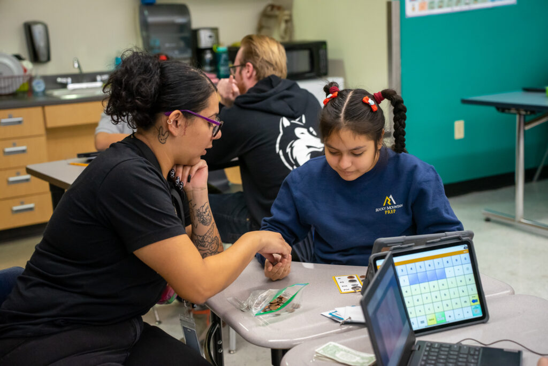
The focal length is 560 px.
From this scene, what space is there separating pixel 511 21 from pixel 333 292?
11.6 ft

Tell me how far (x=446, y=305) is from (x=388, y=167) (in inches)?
19.3

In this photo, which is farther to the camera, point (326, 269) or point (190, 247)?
point (326, 269)

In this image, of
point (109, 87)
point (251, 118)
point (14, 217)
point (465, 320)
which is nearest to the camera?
point (465, 320)

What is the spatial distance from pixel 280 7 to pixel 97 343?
4.03 metres

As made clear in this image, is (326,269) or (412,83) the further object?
(412,83)

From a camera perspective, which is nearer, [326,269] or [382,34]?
[326,269]

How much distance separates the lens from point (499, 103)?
3314 mm

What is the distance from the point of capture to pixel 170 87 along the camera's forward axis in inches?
50.6

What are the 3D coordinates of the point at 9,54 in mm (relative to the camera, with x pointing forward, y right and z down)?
(4016, -1896, -920)

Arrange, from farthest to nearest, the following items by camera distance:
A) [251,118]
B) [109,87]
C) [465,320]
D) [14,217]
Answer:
[14,217]
[251,118]
[109,87]
[465,320]

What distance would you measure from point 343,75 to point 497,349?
349cm

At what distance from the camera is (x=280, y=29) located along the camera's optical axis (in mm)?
4801

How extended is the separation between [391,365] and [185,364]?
22.9 inches

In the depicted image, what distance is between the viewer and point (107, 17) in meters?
4.33

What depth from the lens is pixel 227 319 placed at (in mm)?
1221

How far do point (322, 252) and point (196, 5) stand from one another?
3.52 metres

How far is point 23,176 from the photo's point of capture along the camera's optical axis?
144 inches

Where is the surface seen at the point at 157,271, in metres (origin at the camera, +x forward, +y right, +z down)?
(1.22, -0.26, 0.19)

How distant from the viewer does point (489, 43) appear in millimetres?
4062

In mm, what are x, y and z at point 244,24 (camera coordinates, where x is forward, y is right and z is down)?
(4875, -254, -1378)

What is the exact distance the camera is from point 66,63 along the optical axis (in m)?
4.24

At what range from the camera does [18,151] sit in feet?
11.8
